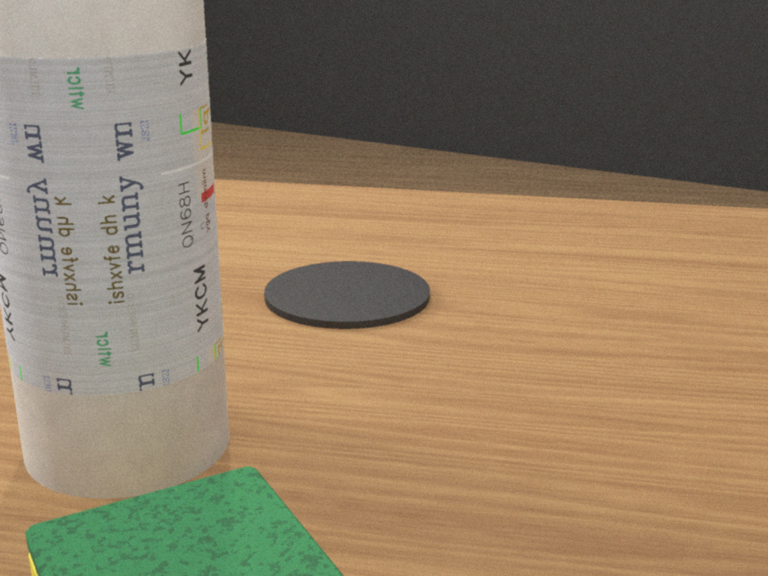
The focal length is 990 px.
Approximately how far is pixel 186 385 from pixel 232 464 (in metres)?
0.040

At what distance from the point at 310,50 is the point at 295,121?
30.1 cm

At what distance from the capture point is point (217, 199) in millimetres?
688

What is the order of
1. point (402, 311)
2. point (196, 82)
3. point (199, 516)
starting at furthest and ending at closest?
point (402, 311), point (196, 82), point (199, 516)

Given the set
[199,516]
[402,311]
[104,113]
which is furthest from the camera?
[402,311]

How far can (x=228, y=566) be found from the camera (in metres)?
0.254

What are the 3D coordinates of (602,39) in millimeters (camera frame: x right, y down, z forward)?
(745, -848, 3373)

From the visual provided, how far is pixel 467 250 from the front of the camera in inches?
23.20

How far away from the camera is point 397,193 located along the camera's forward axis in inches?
27.73

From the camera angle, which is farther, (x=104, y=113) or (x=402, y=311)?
(x=402, y=311)

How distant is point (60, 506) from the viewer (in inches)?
13.31

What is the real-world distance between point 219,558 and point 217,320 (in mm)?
114

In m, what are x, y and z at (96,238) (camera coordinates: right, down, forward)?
(-0.090, -0.016, 0.309)

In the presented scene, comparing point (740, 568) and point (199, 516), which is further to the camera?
point (740, 568)

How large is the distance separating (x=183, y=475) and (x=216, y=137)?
147.86 inches

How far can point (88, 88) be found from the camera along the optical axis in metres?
0.292

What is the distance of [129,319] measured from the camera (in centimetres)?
32.1

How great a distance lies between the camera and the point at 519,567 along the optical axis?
308mm

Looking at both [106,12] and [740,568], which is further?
[740,568]

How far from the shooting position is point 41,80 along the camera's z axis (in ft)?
0.953

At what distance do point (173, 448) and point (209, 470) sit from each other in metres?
0.020

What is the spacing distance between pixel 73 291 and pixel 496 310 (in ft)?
0.803

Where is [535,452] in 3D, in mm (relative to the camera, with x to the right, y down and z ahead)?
(57, 62, 372)
